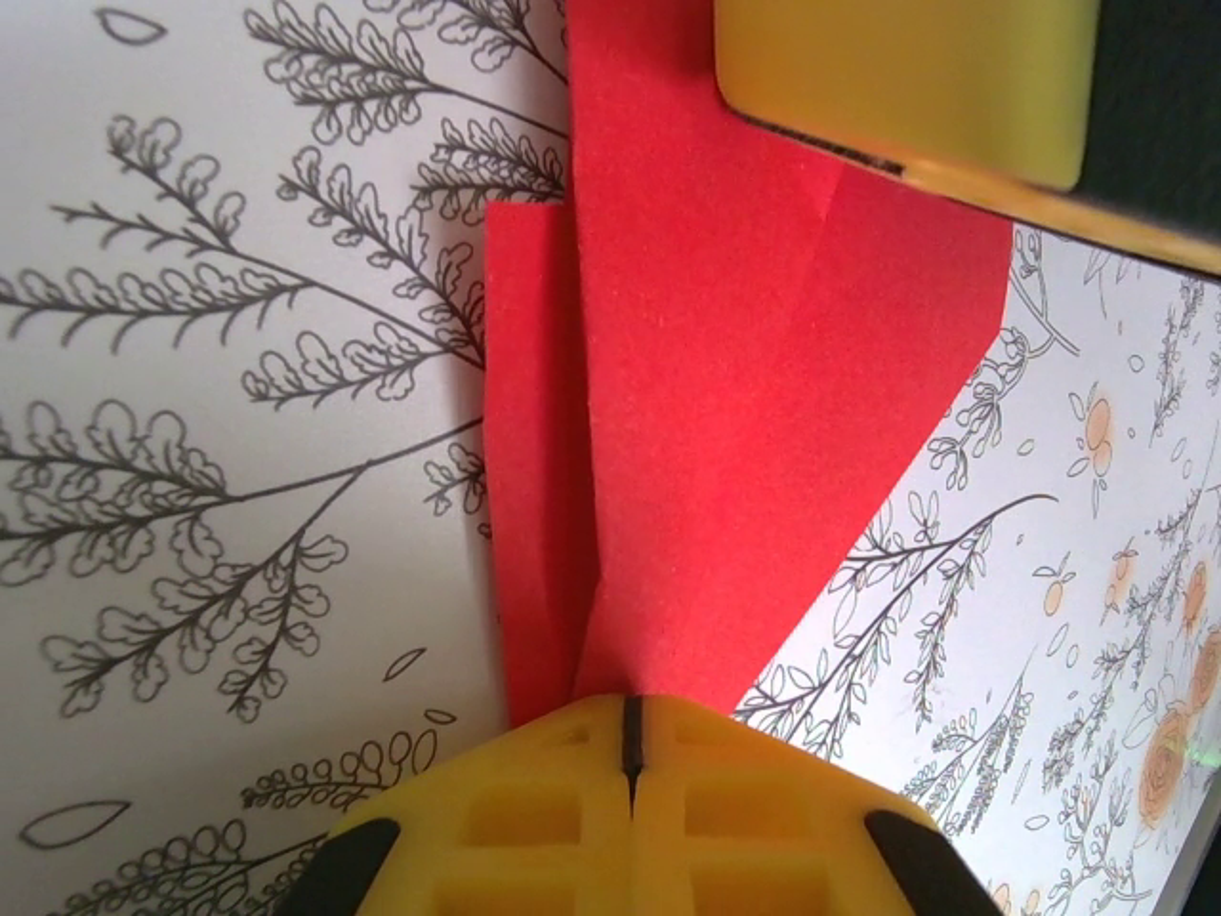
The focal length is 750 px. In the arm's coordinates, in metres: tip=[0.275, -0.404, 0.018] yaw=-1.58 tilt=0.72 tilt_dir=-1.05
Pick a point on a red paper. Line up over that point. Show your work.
Red paper: at (537, 418)
Going straight down, the gripper lands at: (617, 722)
Gap right in the picture ~ -0.012 m
Gap up in the picture ~ 0.041 m
Picture right, in the arm's axes = (cos(yaw), sin(yaw)) = (cos(-1.58), sin(-1.58)) = (-0.009, -1.000)
Picture up, in the arm's axes = (-sin(yaw), cos(yaw)) = (1.000, -0.009)
Move = gap right * picture right + gap up * picture up = -0.012 * (-0.009, -1.000) + 0.041 * (1.000, -0.009) = (0.041, 0.012) m
Goal = tip + move = (0.275, -0.404) + (0.041, 0.012) = (0.316, -0.392) m
Length of the move = sqrt(0.041**2 + 0.012**2) = 0.043 m
Lined up before the move (within 0.02 m)? 0.043 >= 0.02, so no
